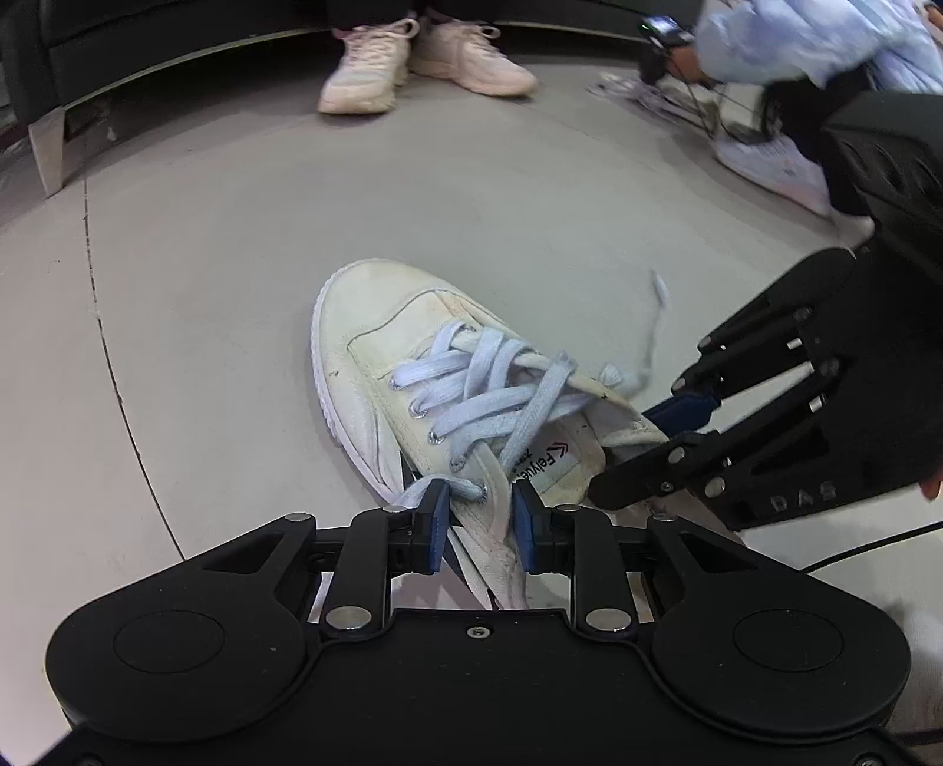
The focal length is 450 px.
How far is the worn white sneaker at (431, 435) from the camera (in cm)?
18.3
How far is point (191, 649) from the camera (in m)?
0.05
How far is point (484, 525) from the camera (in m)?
0.15
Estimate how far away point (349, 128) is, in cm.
42.5
